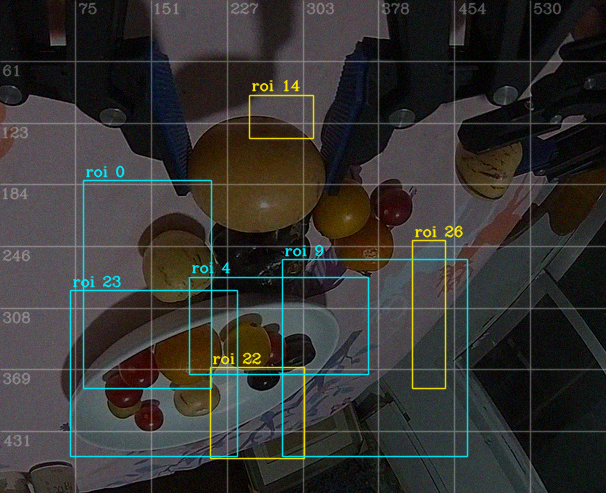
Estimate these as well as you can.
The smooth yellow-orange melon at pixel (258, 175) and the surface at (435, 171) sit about 22.6 cm from each other.
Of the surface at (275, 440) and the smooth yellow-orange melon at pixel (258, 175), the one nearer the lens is the smooth yellow-orange melon at pixel (258, 175).
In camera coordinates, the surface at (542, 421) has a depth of 115.9 cm.
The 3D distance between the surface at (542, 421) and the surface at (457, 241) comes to 135.8 cm.
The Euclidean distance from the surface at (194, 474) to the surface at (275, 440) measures 37.1 cm.
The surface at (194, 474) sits 112.0 cm from the camera.
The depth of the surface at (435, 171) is 28.6 cm.
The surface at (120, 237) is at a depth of 17.5 cm.
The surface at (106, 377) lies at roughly 23.9 cm from the camera.
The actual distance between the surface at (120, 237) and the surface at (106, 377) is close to 13.7 cm.
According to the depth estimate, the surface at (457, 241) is 40.5 cm from the camera.
